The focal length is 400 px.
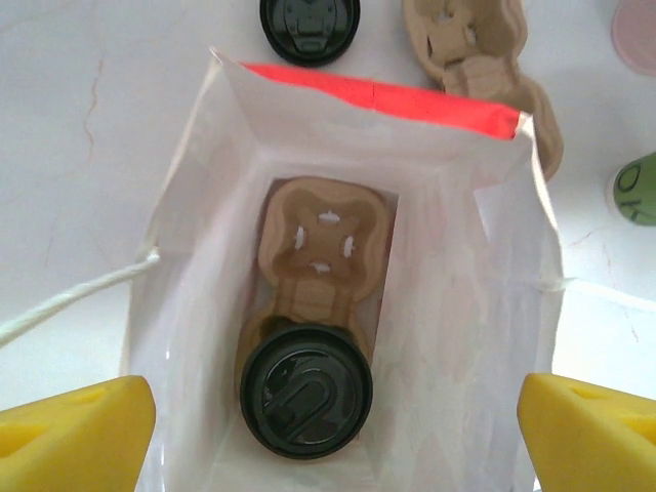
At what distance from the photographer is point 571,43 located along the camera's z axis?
1.330ft

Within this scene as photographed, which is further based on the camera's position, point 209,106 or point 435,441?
point 435,441

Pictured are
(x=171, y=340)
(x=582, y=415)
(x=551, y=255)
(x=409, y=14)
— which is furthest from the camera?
(x=409, y=14)

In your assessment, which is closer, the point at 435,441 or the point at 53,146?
the point at 435,441

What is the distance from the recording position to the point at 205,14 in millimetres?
392

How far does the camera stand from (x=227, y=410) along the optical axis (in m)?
0.296

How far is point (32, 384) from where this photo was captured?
1.234ft

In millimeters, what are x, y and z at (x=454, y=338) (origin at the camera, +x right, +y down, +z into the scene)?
(62, 46, 199)

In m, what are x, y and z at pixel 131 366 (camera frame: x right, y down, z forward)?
(-0.064, 0.039, 0.130)

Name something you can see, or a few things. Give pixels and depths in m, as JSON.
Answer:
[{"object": "white paper bag", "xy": [205, 255], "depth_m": 0.203}, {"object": "green cup", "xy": [641, 190], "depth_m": 0.351}, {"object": "takeout coffee", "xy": [306, 390], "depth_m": 0.255}, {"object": "brown cardboard carrier", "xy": [327, 231], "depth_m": 0.387}]

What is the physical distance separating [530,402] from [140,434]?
0.088 m

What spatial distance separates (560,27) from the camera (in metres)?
0.405

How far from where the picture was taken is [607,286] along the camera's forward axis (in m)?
0.398

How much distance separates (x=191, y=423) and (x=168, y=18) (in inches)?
14.70

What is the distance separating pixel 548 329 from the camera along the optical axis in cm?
13.0

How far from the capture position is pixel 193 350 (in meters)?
0.208

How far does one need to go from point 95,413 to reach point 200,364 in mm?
157

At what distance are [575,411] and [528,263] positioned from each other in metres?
0.076
